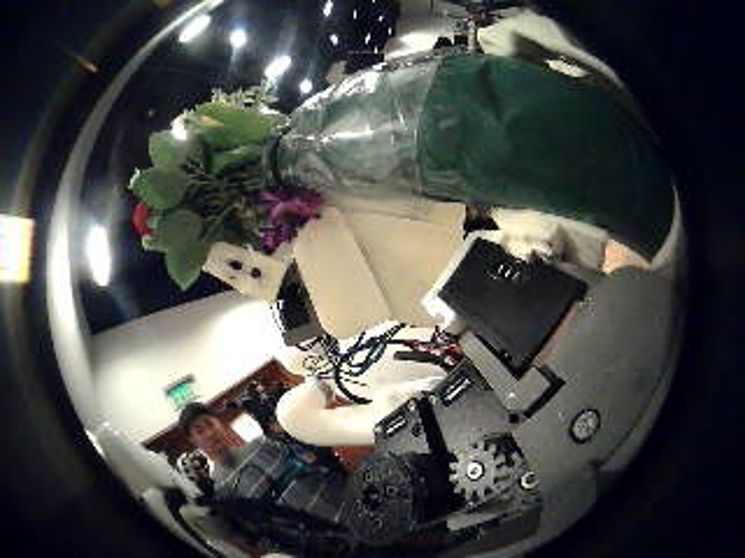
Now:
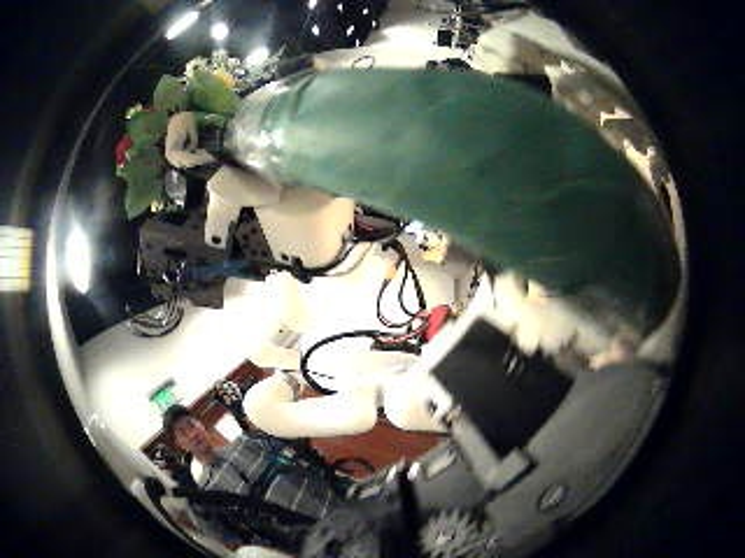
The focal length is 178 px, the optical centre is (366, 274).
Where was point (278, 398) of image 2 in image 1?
[310, 406]
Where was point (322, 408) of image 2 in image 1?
[355, 416]
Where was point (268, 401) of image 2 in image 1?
[301, 408]
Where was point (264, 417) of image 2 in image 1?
[297, 425]
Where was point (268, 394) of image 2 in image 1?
[301, 401]
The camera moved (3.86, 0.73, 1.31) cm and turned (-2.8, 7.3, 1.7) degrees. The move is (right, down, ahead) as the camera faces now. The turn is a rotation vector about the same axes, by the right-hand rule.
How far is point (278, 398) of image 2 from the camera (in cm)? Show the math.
In image 1: (310, 406)
Lens distortion: too large to triangulate
Estimated depth ≈ 29.6 cm
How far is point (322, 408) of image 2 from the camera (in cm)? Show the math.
In image 1: (355, 416)
Lens distortion: too large to triangulate
Estimated depth ≈ 29.5 cm
